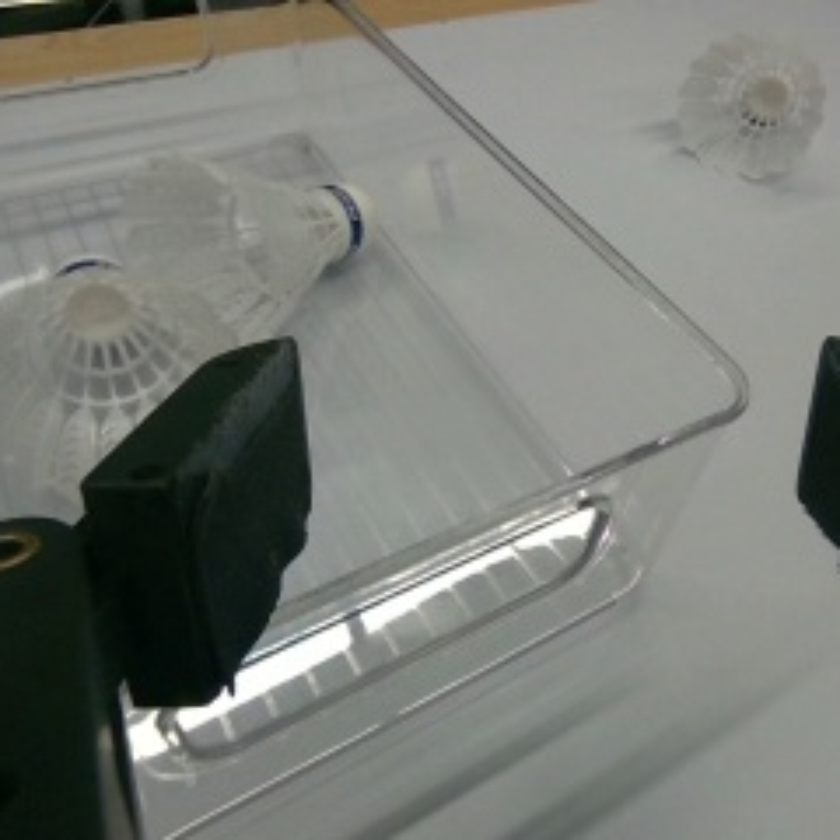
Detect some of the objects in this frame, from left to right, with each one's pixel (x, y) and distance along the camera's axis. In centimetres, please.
1. white shuttlecock: [253, 246]; 21.9 cm
2. white shuttlecock: [747, 106]; 35.0 cm

